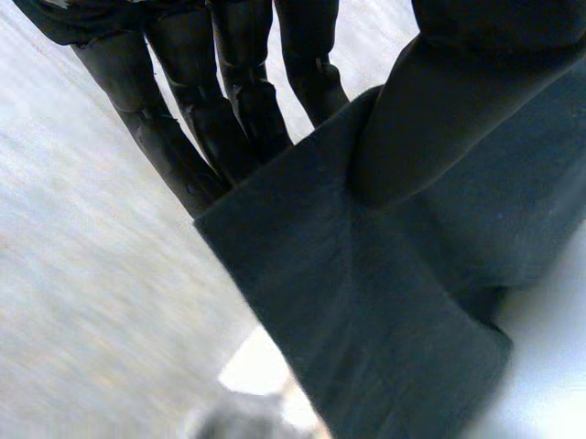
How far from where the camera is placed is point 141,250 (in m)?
0.570

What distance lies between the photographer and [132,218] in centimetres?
56.1

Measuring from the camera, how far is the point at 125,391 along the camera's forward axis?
553 millimetres

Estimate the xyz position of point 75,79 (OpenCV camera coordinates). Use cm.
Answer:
(-31.9, -21.0, 52.1)

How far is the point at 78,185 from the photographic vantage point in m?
0.532

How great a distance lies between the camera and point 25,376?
51.0 centimetres

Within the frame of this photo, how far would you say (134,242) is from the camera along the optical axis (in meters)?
0.565

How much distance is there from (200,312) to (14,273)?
10.67 inches

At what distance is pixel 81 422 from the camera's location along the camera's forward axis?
53.1 centimetres

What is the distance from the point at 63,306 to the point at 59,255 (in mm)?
76

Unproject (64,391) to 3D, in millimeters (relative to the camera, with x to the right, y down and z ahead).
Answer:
(-338, 251, 526)

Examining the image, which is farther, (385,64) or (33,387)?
(385,64)

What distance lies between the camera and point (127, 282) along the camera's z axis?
56.1cm

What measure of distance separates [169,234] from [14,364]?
0.278m

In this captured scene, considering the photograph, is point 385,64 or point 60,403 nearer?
point 60,403

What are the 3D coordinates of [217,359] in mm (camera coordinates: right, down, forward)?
(-129, 233, 606)

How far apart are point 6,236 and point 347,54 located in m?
0.669

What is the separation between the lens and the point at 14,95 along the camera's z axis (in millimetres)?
495

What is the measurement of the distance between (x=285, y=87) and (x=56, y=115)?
0.376 metres

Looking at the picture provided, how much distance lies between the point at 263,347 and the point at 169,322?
16.7 centimetres
